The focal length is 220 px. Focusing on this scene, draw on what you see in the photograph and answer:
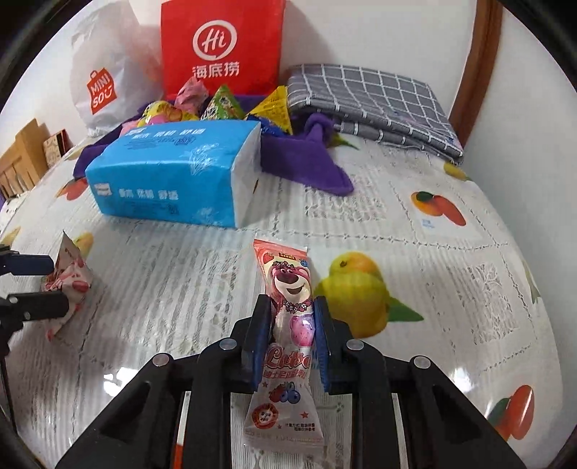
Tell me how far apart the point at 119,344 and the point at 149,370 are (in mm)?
69

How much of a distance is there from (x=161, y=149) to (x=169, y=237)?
6.8cm

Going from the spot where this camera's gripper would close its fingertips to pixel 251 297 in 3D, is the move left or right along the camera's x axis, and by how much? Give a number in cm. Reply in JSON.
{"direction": "left", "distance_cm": 2.6}

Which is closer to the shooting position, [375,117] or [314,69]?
[375,117]

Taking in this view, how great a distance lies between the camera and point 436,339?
0.382ft

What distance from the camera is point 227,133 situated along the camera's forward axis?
14.7 centimetres

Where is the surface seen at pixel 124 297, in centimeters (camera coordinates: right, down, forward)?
(-11.4, 3.5, 11.6)

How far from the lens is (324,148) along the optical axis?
7.81 inches

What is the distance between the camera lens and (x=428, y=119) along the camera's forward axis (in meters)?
0.336

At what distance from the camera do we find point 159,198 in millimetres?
147

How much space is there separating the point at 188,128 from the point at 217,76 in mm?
264

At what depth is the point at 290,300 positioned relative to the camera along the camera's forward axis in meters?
0.110

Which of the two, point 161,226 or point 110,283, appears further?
point 161,226

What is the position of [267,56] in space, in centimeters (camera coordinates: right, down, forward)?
(-4.5, -32.9, 27.9)

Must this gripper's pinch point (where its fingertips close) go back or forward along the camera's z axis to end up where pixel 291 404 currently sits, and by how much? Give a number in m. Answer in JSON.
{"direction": "back", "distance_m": 0.046}

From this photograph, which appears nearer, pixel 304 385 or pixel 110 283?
pixel 304 385

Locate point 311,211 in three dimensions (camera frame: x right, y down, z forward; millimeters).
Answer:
(16, -29, 186)

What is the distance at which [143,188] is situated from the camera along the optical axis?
0.457ft

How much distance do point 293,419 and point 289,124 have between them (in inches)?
11.92

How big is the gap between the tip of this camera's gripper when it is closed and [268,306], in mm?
28

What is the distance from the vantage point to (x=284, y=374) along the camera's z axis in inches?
3.63

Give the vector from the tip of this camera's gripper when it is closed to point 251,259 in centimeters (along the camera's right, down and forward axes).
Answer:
(-2.9, -2.7, 1.9)

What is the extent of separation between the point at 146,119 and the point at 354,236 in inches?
11.08

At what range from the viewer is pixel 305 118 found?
0.288 m

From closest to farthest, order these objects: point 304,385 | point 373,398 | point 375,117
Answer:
point 373,398
point 304,385
point 375,117

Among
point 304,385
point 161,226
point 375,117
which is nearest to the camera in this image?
point 304,385

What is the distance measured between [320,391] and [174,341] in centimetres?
8.4
